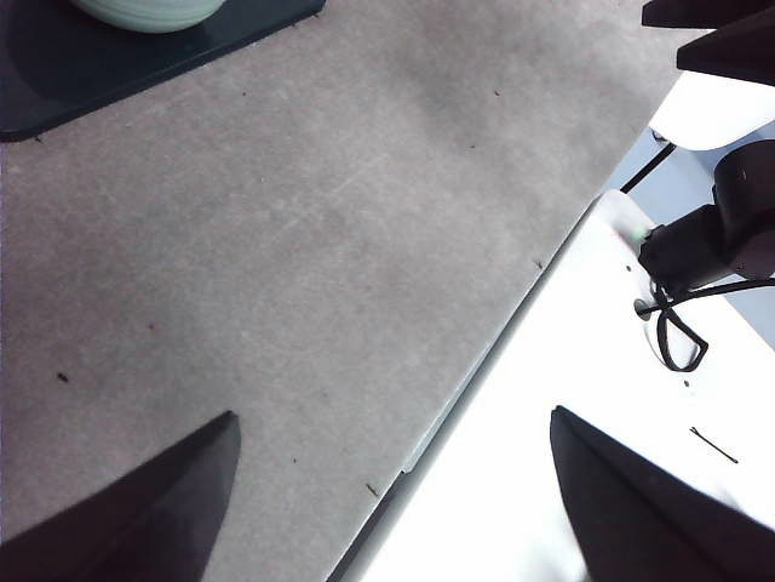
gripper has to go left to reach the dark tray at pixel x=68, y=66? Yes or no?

yes

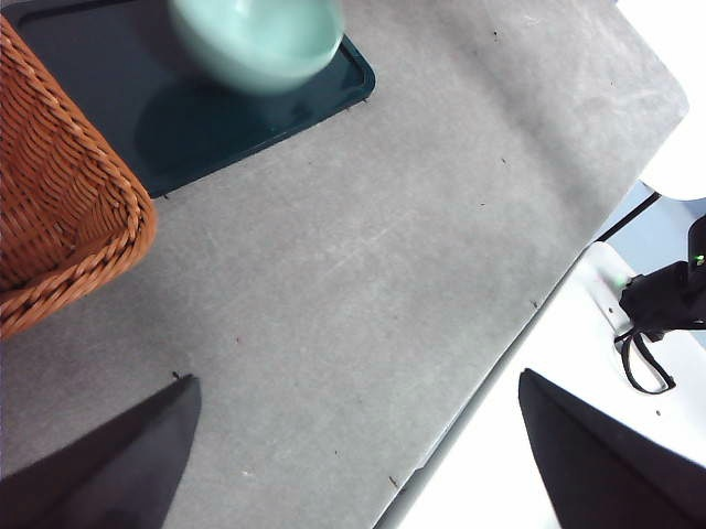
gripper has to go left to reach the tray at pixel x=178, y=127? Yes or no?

yes

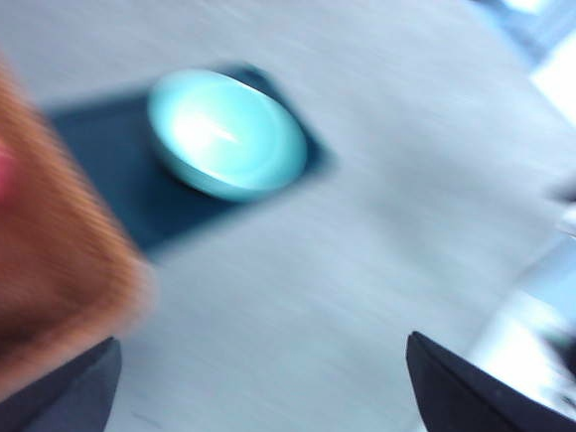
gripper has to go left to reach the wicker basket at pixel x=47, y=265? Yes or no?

yes

